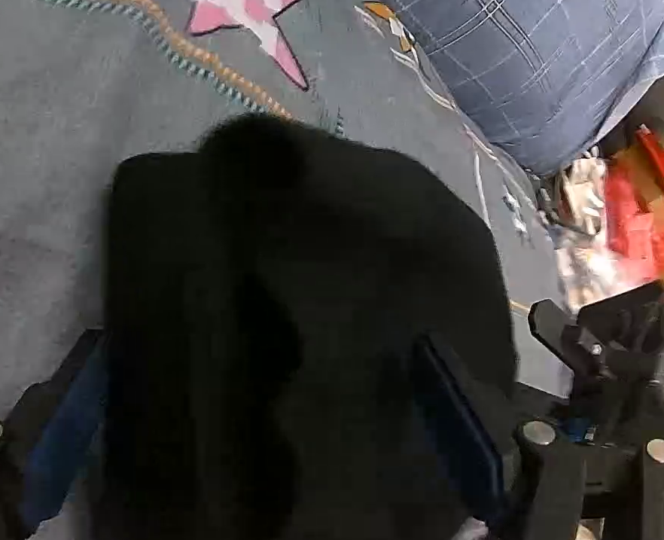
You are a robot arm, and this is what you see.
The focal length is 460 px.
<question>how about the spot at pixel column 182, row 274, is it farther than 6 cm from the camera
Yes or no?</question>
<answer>Yes</answer>
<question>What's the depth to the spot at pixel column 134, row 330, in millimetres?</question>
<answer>From the viewpoint of this photo, the spot at pixel column 134, row 330 is 115 mm away.</answer>
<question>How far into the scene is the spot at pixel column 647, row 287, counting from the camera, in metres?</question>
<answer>The distance between the lens and the spot at pixel column 647, row 287 is 0.275 m.</answer>
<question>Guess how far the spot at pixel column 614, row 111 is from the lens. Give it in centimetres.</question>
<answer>The distance from the camera to the spot at pixel column 614, row 111 is 71.9 cm.</answer>
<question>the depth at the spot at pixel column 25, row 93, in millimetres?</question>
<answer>In this image, the depth of the spot at pixel column 25, row 93 is roughly 104 mm.</answer>
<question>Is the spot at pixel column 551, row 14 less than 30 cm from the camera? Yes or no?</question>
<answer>No</answer>
